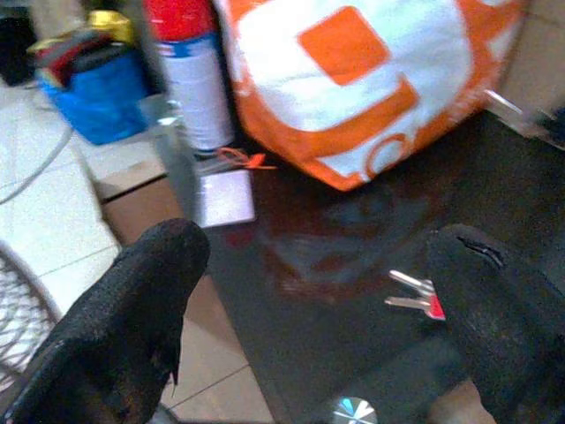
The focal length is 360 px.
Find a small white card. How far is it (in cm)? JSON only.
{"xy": [226, 196], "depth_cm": 39.5}
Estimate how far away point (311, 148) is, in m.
0.347
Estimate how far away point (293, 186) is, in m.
0.398
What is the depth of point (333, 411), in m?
0.251
